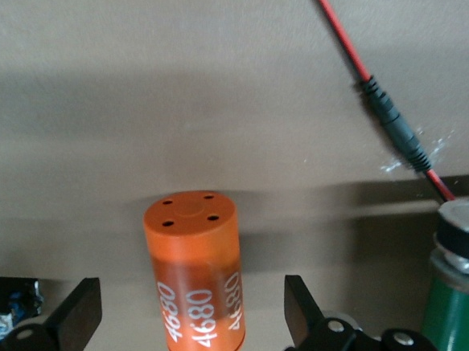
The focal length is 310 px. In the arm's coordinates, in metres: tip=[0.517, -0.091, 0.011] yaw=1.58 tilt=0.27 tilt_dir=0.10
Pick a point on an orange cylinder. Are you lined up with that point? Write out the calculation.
Orange cylinder: at (194, 271)
Where the gripper would land: (194, 283)
Error right in the image ≈ 0.001 m
Error up in the image ≈ 0.025 m
Image right, in the arm's axes = (cos(yaw), sin(yaw)) = (cos(1.58), sin(1.58)) = (-0.009, 1.000)
Image up, in the arm's axes = (-sin(yaw), cos(yaw)) = (-1.000, -0.009)
Move = error right × image right + error up × image up = 0.001 × (-0.009, 1.000) + 0.025 × (-1.000, -0.009) = (-0.025, 0.001) m
New position = tip + move = (0.517, -0.091) + (-0.025, 0.001) = (0.492, -0.090) m
Length of the move = √((-0.025)² + 0.001²) = 0.025 m
Lined up (within 0.02 m)? 0.025 ≥ 0.02, so no
